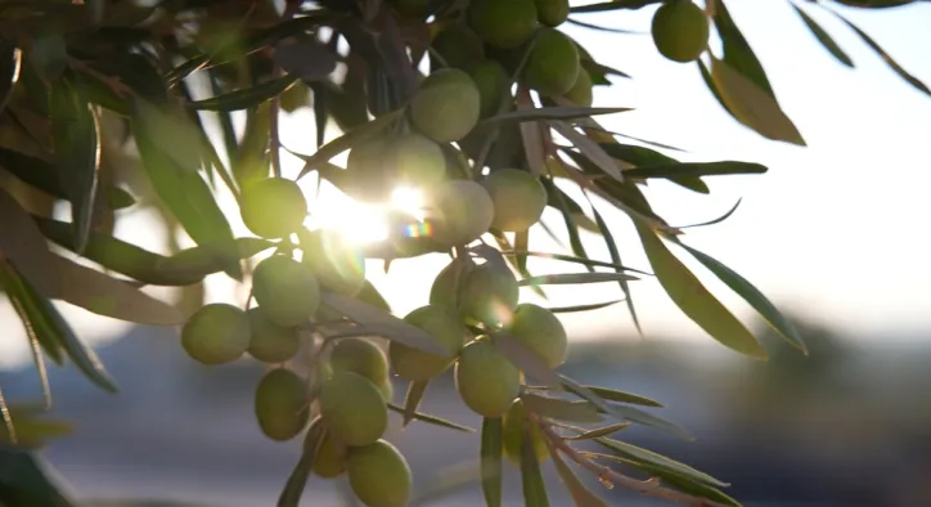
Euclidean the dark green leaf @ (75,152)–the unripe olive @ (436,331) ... 11.0 centimetres
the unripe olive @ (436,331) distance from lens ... 40.3 centimetres
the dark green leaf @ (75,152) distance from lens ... 42.6 centimetres
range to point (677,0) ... 46.1 centimetres
